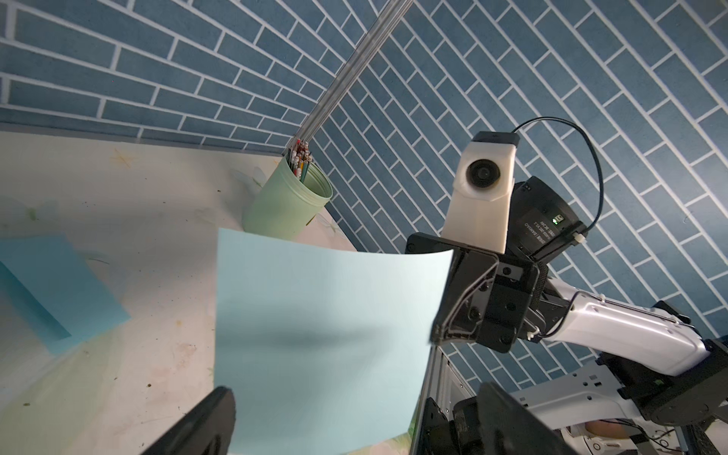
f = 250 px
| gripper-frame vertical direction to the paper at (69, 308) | down |
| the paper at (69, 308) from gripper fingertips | 33.9 cm |
